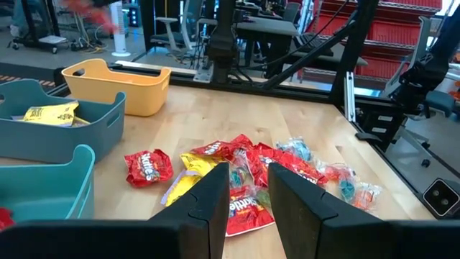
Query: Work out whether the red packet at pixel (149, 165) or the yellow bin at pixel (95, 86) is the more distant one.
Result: The yellow bin.
